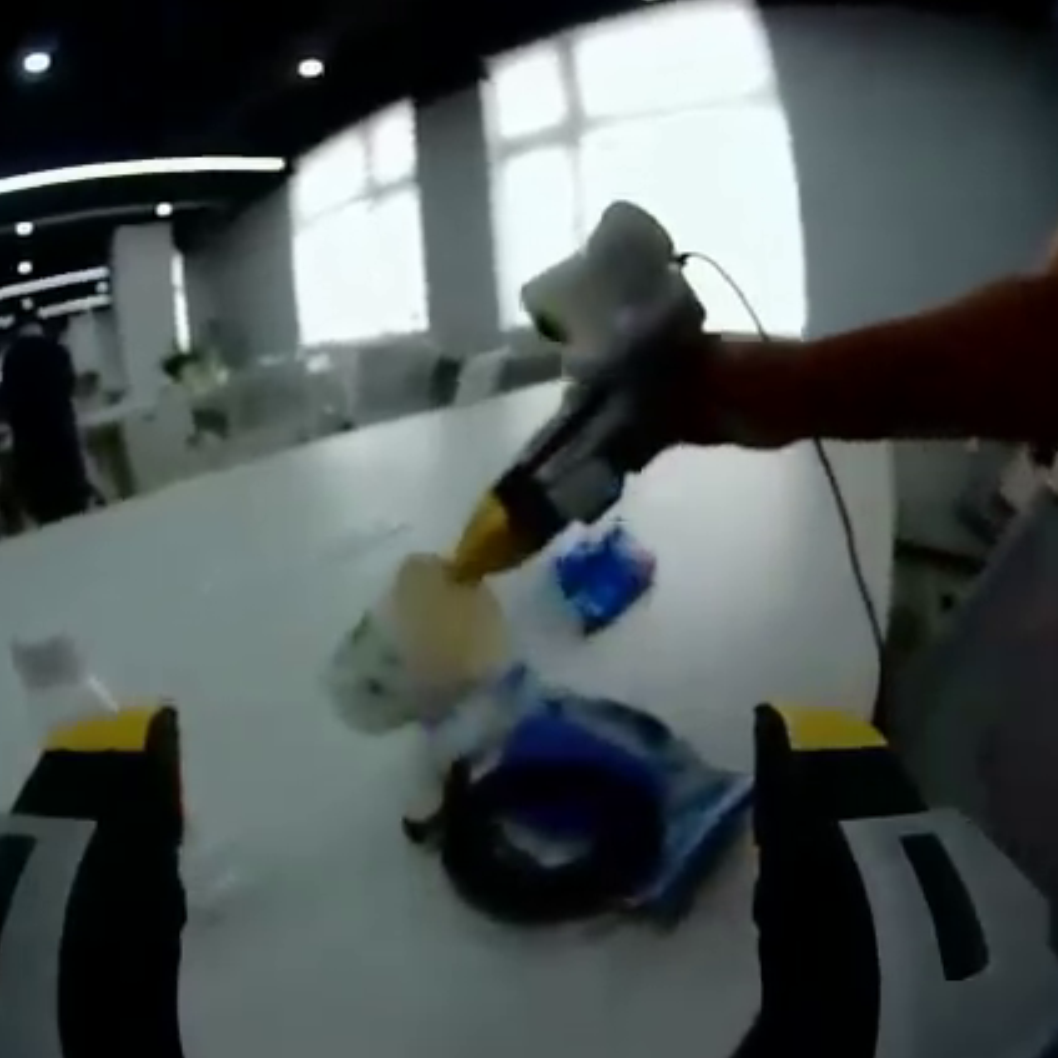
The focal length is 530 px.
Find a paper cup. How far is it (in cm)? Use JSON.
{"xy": [427, 645], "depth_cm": 22.9}
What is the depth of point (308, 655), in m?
0.43
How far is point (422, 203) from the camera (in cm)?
320.8
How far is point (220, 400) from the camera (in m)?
2.37
